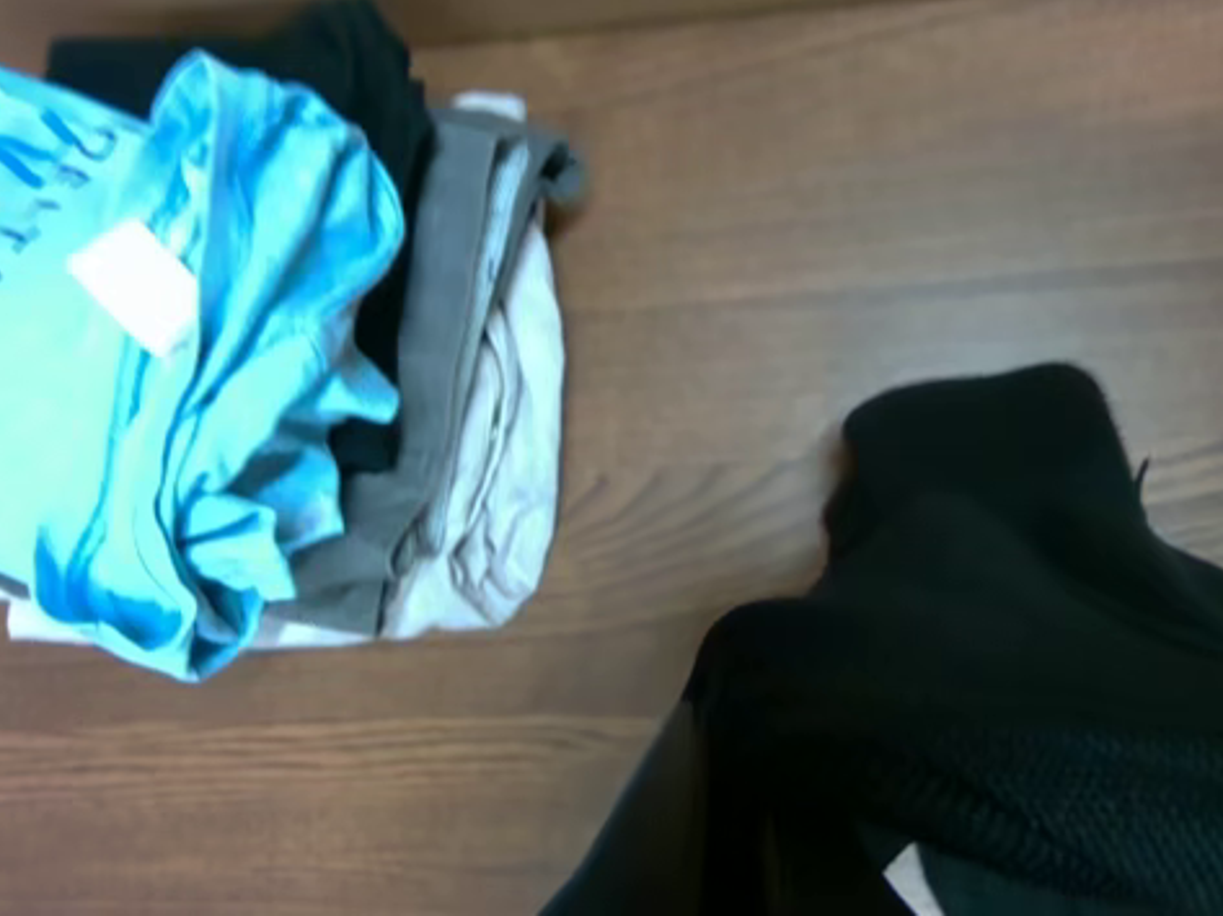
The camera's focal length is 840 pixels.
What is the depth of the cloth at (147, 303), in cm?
30.6
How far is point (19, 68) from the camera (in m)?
0.47
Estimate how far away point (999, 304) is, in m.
0.44
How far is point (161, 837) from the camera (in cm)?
43.5
